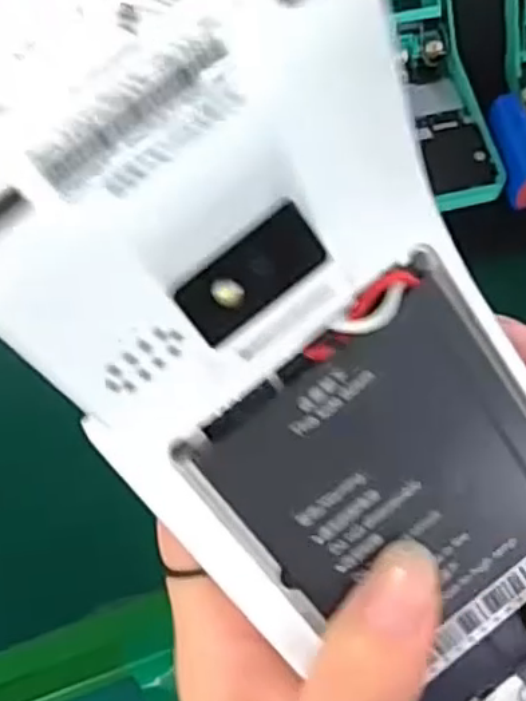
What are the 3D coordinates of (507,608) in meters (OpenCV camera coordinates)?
(0.054, 0.057, 0.174)

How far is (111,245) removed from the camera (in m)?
0.128

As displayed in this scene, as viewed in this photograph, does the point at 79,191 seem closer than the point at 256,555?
Yes

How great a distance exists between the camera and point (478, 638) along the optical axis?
0.173 m

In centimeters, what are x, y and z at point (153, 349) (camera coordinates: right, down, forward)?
(-1.8, 0.0, 14.6)

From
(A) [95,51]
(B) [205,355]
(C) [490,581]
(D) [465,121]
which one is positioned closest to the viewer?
(A) [95,51]

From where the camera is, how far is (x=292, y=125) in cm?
13.1

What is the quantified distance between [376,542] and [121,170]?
89 mm

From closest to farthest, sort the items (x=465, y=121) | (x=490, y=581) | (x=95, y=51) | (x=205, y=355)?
1. (x=95, y=51)
2. (x=205, y=355)
3. (x=490, y=581)
4. (x=465, y=121)

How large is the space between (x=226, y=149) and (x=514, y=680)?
0.130 metres

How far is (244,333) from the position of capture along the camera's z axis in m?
0.151

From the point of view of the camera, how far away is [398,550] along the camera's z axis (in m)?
0.165

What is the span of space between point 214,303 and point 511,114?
1.483ft

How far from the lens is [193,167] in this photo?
12.4 cm

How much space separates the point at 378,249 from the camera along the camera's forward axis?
0.520 feet

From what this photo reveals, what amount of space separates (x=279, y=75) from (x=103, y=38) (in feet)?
0.078

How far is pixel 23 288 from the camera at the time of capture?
125mm

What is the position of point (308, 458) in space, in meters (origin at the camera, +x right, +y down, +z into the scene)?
(0.011, 0.026, 0.195)

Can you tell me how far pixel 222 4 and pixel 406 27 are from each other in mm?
510

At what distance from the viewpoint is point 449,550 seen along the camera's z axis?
17.0 centimetres

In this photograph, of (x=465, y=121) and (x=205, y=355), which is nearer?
(x=205, y=355)

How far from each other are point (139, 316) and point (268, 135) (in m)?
0.036

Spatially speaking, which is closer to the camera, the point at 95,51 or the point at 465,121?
the point at 95,51
